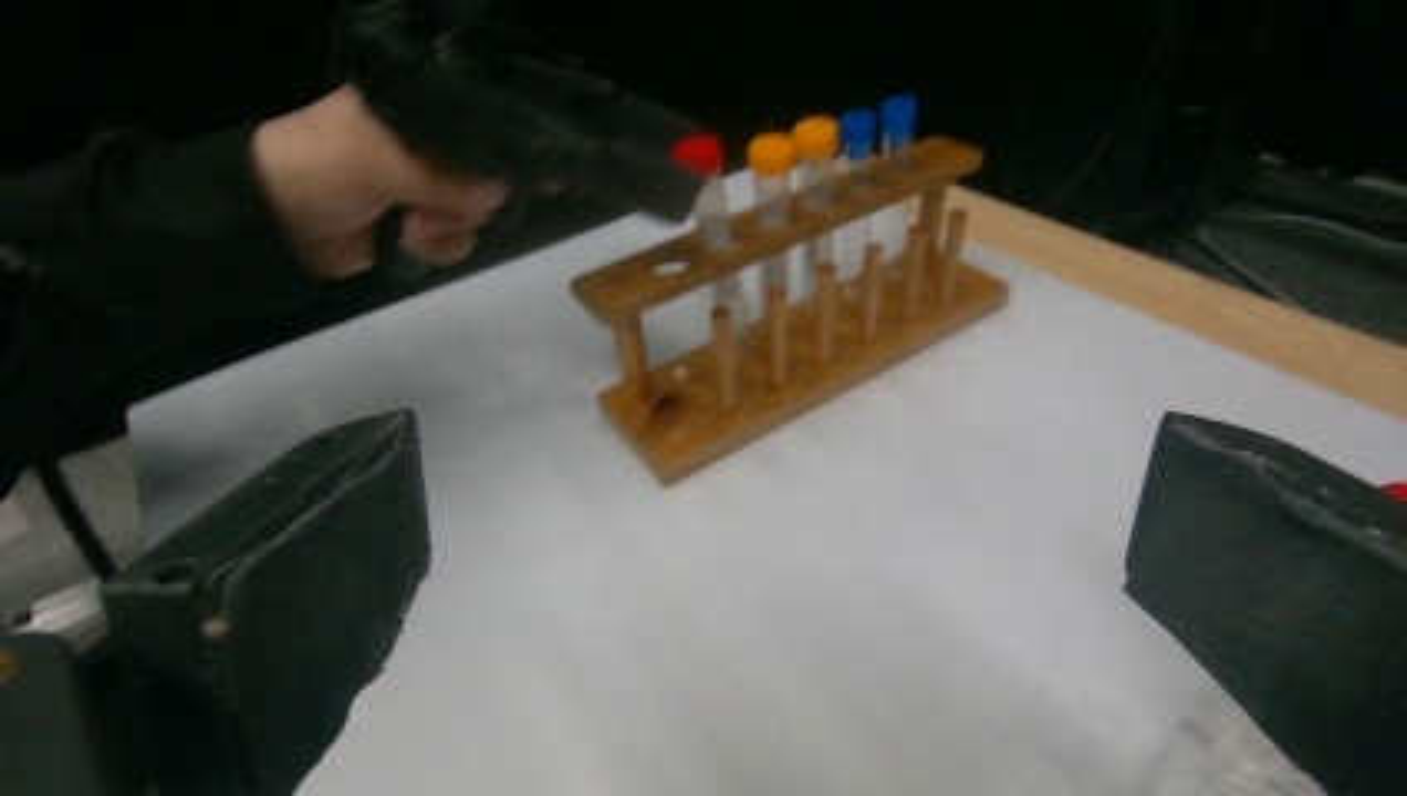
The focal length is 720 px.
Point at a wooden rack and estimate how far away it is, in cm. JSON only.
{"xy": [695, 406], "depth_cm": 36.1}
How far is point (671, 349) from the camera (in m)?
0.427
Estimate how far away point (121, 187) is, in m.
0.263
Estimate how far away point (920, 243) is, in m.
0.367
